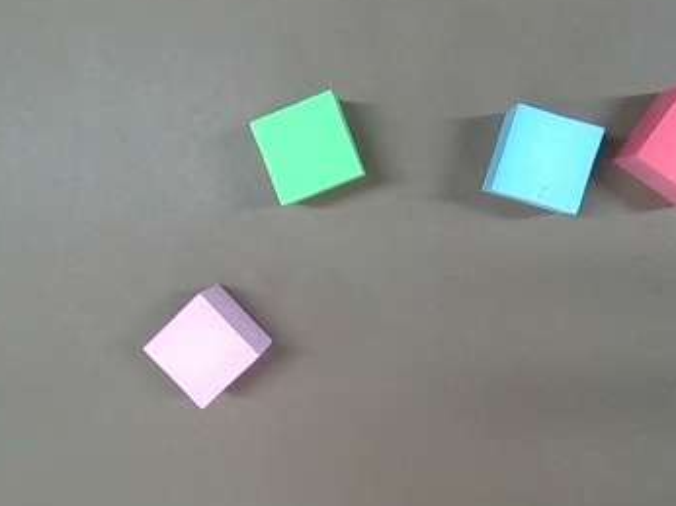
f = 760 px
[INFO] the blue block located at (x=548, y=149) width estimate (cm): 6.5
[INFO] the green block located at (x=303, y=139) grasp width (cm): 6.0
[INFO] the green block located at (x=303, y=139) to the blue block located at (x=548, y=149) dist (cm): 16.4
